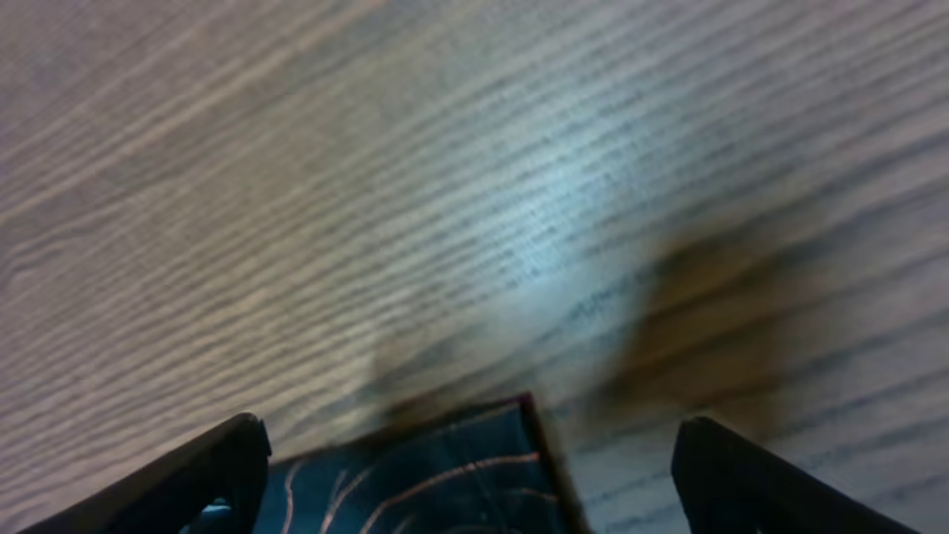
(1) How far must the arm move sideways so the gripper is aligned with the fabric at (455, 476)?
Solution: Compared with the fingertips, the fabric at (455, 476) sits off to the side by 0.4 cm left.
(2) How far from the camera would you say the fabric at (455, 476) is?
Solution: The camera sees the fabric at (455, 476) at a depth of 12.3 cm.
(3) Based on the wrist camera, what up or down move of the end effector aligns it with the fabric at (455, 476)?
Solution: From the hand camera's perspective, the fabric at (455, 476) is offset from the gripper centerline by 3.0 cm down.
